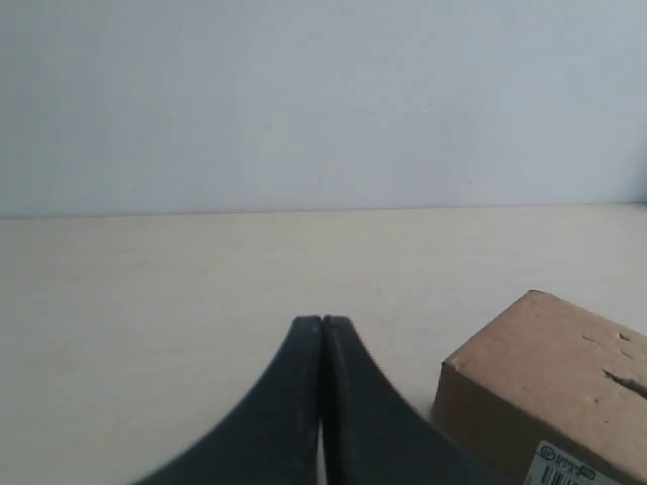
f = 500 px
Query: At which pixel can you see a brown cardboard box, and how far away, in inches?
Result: column 545, row 388, 10.3 in
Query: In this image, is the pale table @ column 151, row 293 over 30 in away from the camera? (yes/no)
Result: no
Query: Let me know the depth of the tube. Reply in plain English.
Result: The camera can't see the tube from here.
